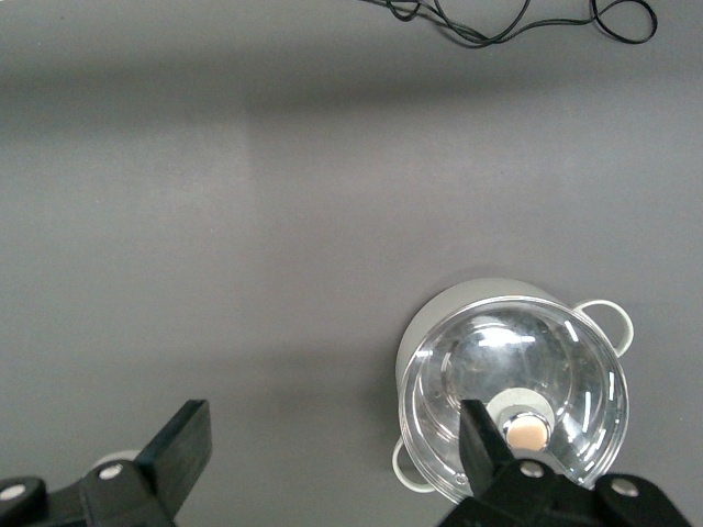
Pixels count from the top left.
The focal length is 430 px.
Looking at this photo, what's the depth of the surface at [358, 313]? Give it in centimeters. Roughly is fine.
About 59 centimeters from the camera.
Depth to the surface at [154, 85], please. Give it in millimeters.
Approximately 585 millimeters.
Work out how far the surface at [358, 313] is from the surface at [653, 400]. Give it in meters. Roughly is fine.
Best guess: 0.41 meters.
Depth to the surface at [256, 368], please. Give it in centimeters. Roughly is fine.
Somewhere near 61 centimeters.
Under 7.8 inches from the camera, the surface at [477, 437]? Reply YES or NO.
YES
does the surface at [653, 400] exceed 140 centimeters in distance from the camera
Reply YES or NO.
NO
